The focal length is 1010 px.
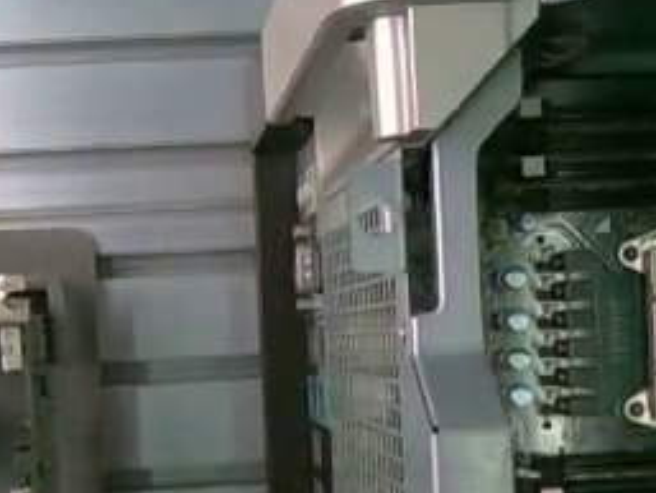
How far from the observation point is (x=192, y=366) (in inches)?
14.56

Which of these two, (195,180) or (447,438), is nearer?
(447,438)

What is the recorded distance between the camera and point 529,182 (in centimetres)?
37.4

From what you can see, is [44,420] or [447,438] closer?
[447,438]

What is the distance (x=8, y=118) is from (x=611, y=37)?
20.6cm

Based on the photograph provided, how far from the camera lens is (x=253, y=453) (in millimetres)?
370

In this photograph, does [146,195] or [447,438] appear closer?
[447,438]

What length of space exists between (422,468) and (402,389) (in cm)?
2.2

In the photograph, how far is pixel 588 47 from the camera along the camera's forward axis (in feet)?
1.17

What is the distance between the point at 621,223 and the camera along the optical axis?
0.38 meters

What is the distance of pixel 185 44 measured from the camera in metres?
0.38

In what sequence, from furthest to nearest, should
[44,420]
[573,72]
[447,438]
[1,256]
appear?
1. [573,72]
2. [1,256]
3. [44,420]
4. [447,438]

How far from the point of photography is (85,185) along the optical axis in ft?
1.21

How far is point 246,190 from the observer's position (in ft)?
1.25

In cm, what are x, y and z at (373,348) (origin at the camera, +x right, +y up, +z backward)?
(1.1, -2.7, -26.3)

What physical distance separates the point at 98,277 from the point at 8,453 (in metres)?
0.07

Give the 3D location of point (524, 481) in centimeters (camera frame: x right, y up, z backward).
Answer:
(6.9, -8.3, -36.1)

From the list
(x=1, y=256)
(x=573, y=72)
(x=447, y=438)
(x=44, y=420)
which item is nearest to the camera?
(x=447, y=438)

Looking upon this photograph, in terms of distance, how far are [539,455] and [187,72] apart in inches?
7.46

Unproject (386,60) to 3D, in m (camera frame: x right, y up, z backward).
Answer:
(0.012, 0.039, -0.227)

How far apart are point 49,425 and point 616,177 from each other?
0.22 meters

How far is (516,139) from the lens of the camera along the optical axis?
368 millimetres

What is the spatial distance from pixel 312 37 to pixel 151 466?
0.18 m
